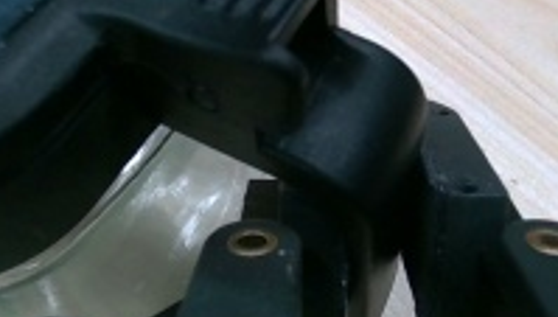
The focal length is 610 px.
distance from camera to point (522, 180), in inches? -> Approx. 5.7 in
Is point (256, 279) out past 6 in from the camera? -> No
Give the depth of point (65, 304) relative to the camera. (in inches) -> Approx. 4.2 in
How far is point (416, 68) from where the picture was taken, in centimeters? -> Approx. 16.1 cm
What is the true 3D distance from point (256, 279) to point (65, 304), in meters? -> Approx. 0.054 m
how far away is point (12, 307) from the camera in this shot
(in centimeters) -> Approx. 10.6 cm
